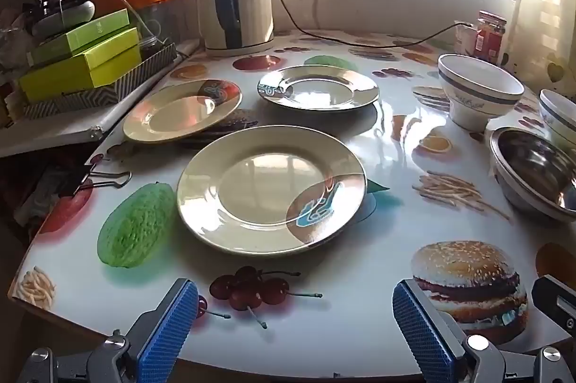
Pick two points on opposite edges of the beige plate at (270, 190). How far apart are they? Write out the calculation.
Real size ≈ 14.6 cm
Edge pixels: (177, 195), (365, 185)
Size in pixels = √((365 − 177)² + (195 − 185)²) = 188 px
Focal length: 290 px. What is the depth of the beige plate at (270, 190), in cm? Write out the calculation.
Distance = focal length × real size ÷ size in pixels = 290 × 14.6 ÷ 188 = 22.5 cm
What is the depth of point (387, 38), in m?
0.615
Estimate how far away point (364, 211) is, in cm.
21.5
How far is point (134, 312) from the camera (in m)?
0.160
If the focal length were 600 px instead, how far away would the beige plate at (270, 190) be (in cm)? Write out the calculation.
Distance = focal length × real size ÷ size in pixels = 600 × 14.6 ÷ 188 = 46.6 cm
